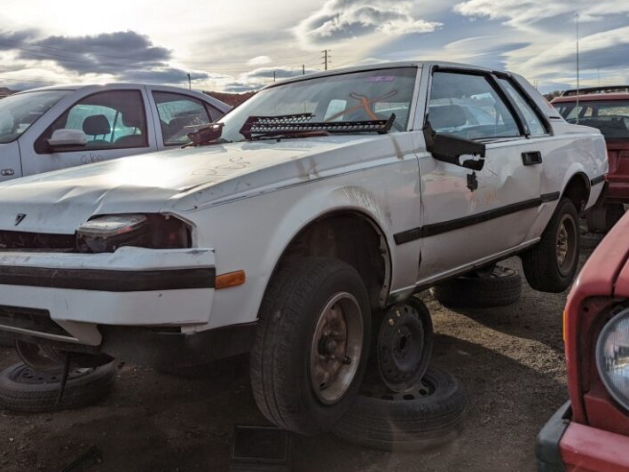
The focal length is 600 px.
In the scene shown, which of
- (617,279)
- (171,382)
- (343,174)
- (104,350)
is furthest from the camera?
(171,382)

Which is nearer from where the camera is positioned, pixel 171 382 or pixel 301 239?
pixel 301 239

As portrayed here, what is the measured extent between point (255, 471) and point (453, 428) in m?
0.92

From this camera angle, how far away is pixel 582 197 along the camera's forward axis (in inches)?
191

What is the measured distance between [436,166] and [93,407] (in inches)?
85.7

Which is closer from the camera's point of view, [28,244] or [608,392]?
[608,392]

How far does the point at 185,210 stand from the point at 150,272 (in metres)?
0.24

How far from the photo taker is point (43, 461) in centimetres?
255

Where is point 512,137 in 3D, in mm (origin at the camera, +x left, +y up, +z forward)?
(-1275, 640, 3964)

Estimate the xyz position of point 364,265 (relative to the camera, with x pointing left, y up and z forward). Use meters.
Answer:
(-0.24, -0.14, 2.89)

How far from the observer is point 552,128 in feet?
14.6

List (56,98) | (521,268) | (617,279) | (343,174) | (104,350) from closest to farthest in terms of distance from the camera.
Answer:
1. (617,279)
2. (104,350)
3. (343,174)
4. (56,98)
5. (521,268)

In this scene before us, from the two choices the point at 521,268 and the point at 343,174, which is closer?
the point at 343,174

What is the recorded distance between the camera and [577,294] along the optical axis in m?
1.37

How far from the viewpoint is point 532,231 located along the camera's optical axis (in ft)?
13.5

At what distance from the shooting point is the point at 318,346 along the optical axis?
7.93ft

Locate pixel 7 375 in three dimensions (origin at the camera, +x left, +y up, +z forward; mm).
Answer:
(1660, -756, 3155)

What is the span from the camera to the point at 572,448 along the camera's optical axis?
1320 millimetres

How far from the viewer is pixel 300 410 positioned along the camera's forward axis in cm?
225

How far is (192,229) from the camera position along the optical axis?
199 centimetres

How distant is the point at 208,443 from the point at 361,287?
3.30 ft

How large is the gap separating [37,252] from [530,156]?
3.02 meters

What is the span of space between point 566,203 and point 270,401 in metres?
3.20
